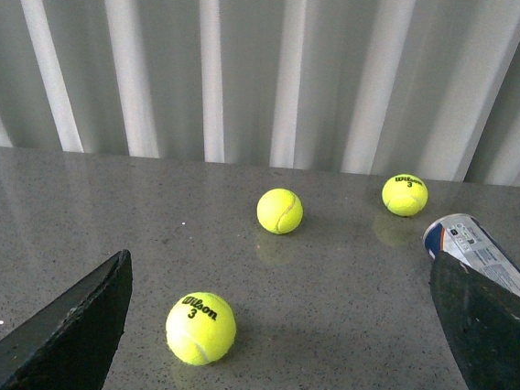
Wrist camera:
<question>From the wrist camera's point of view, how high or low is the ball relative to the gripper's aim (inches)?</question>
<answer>8.0 inches down</answer>
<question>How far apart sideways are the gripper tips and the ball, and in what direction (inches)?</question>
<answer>1.9 inches left</answer>
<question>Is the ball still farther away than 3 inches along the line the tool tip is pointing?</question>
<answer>yes</answer>
